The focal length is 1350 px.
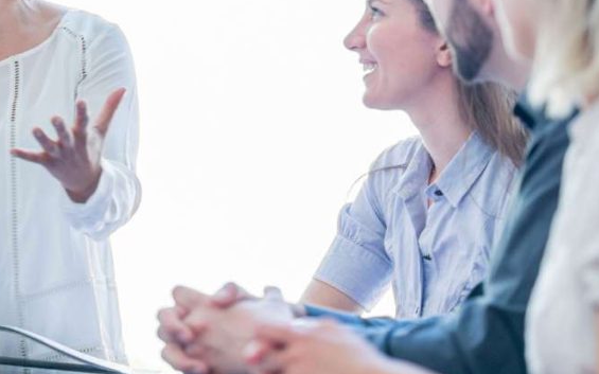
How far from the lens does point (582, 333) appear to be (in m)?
1.05

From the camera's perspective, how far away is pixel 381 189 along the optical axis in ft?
7.87

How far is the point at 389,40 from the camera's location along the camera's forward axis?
2296mm

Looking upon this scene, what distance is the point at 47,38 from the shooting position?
7.76ft

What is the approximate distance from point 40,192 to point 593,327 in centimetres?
139

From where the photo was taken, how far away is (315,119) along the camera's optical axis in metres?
3.54

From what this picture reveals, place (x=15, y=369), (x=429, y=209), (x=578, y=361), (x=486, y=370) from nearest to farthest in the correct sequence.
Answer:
(x=578, y=361) → (x=486, y=370) → (x=15, y=369) → (x=429, y=209)

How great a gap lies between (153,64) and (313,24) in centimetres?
45

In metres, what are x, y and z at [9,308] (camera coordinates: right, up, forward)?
(-0.48, -0.20, 2.23)

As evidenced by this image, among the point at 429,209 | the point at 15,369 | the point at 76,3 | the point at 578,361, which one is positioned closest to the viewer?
the point at 578,361

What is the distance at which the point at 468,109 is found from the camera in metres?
2.26

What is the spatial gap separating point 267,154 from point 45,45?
1.32 meters

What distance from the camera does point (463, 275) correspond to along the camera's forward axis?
2130mm

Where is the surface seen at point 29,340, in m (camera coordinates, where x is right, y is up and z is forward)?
(-0.42, -0.24, 2.09)

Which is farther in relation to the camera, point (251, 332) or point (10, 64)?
point (10, 64)

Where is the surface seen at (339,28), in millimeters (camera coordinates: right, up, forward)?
(105, 416, 3517)

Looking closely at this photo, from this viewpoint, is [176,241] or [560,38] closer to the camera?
[560,38]

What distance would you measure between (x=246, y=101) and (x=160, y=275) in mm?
527

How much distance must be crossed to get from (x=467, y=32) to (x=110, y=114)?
61 centimetres

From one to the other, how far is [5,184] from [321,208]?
1.43m

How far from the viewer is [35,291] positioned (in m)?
2.22

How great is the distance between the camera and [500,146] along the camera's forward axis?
221 centimetres

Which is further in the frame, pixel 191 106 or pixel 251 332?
pixel 191 106
